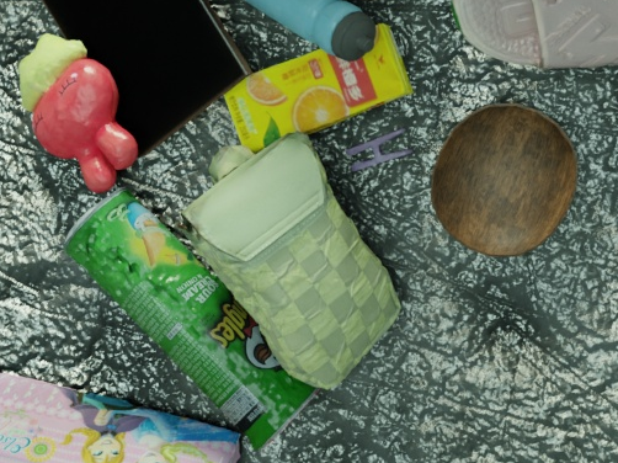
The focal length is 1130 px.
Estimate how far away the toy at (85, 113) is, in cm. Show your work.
Edges: (24, 57), (132, 165)
Real size across the line of sight ≈ 12.1 cm
Size in pixels = √((132 - 24)² + (165 - 57)²) = 153 px
Distance from the camera = focal length × real size / size in pixels = 1130 × 12.1 / 153 = 89.4 cm
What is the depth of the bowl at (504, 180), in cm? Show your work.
Edges: (504, 103), (504, 256)
Real size across the line of sight ≈ 11.3 cm
Size in pixels = 256 - 103 = 153 px
Distance from the camera = focal length × real size / size in pixels = 1130 × 11.3 / 153 = 83.5 cm
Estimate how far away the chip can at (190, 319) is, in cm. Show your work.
Edges: (89, 210), (288, 421)
Real size across the line of sight ≈ 22.4 cm
Size in pixels = √((288 - 89)² + (421 - 210)²) = 290 px
Distance from the camera = focal length × real size / size in pixels = 1130 × 22.4 / 290 = 87.3 cm
